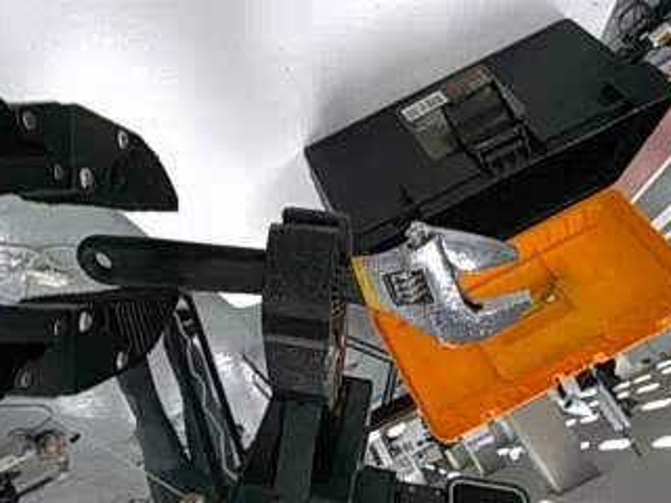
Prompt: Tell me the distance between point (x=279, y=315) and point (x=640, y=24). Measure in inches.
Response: About 95.7 inches

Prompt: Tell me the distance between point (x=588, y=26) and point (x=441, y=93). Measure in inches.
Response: About 8.4 inches

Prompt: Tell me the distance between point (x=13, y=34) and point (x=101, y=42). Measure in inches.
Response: About 2.0 inches

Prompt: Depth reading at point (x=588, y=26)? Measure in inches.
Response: About 21.1 inches

